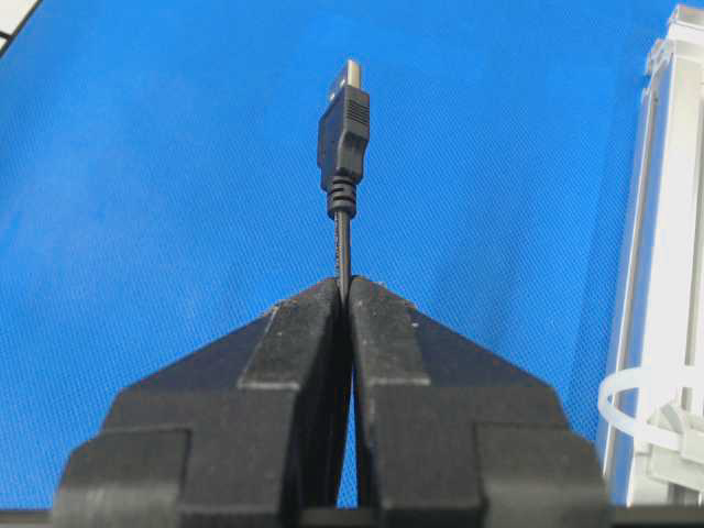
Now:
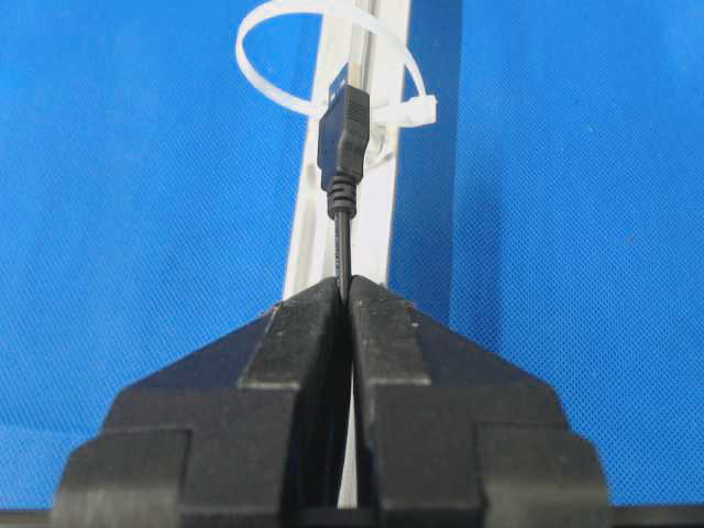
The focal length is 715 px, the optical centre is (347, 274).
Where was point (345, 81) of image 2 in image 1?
moved
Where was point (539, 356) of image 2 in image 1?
out of view
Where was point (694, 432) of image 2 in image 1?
out of view
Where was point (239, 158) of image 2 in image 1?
hidden
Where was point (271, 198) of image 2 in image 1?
hidden
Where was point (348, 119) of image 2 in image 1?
moved
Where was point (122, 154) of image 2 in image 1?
hidden
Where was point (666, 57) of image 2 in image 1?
out of view
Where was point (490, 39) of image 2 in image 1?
out of view
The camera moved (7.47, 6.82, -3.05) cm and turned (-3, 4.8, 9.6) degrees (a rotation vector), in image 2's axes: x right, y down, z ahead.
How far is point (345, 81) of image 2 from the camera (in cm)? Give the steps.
In image 1: it moved, so can't triangulate
Depth by eye: about 17.0 cm
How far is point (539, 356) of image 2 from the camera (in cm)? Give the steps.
In image 1: out of view, so can't triangulate
Depth by eye: about 21.9 cm
